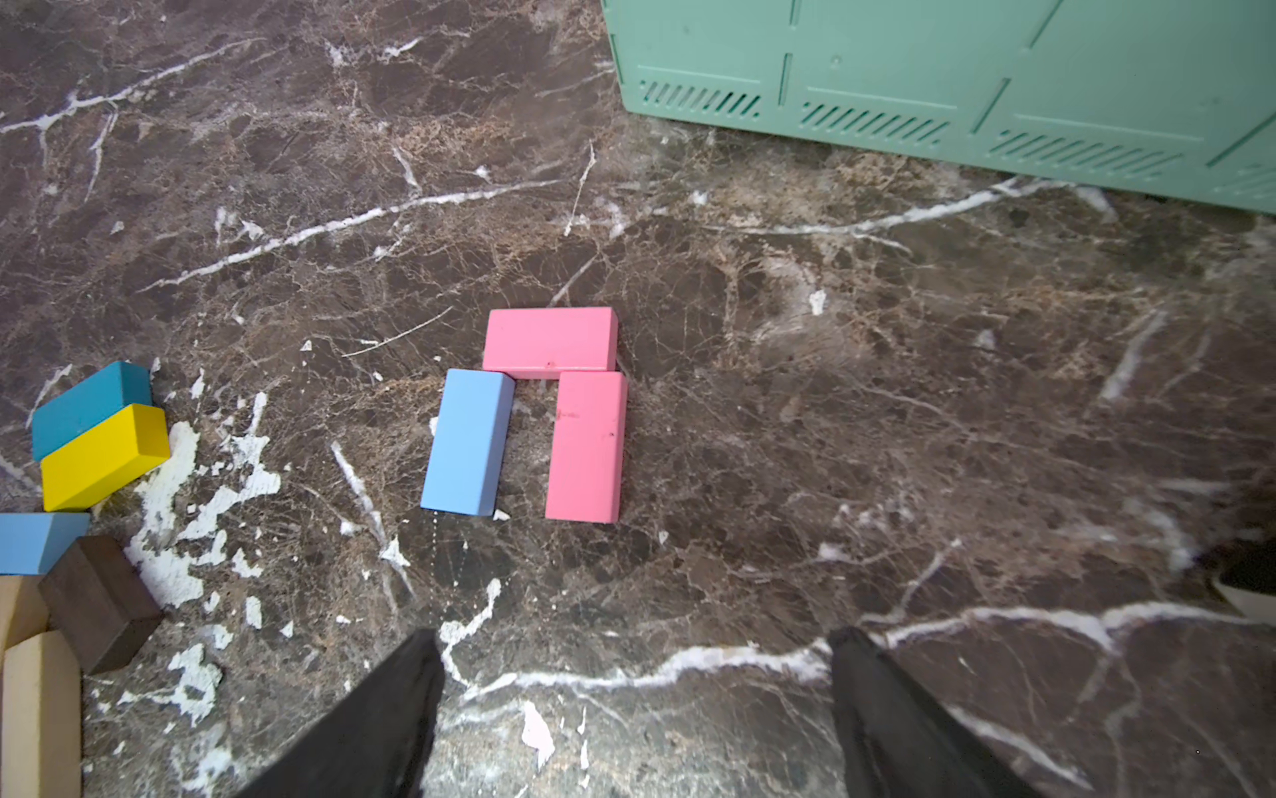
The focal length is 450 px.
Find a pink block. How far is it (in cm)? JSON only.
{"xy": [591, 394], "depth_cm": 19.6}
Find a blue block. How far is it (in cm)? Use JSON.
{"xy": [462, 469], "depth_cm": 19.9}
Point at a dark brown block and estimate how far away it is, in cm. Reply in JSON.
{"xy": [104, 610], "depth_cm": 21.4}
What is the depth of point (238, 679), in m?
0.211
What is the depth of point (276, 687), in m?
0.207
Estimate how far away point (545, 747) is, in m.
0.181
